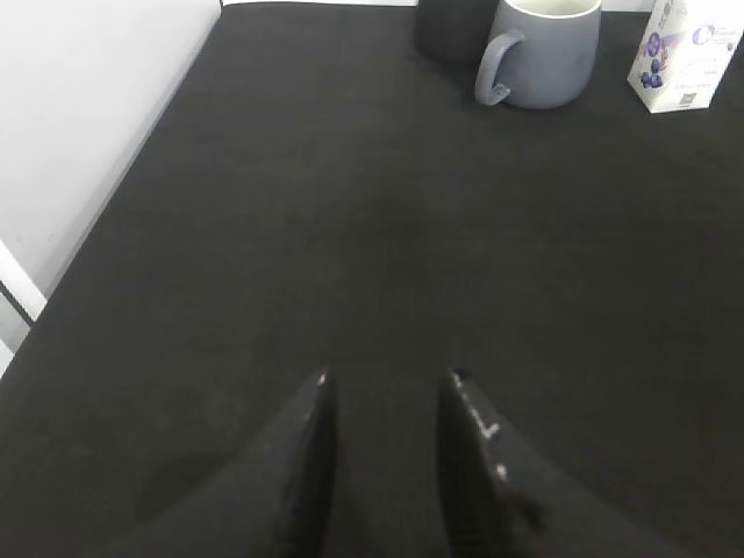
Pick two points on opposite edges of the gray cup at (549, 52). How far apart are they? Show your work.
Real size ≈ 9.4 cm
Opposite edges: (485, 48), (595, 56)
Size in pixels = √((595 - 485)² + (56 - 48)²) = 110 px
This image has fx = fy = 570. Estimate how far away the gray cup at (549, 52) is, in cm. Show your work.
Distance from the camera = focal length × real size / size in pixels = 570 × 9.4 / 110 = 48.7 cm
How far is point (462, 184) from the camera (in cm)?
42.6
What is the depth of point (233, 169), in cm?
44.6
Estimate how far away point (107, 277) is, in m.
0.38
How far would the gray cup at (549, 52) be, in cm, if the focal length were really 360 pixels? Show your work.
Distance from the camera = focal length × real size / size in pixels = 360 × 9.4 / 110 = 30.8 cm
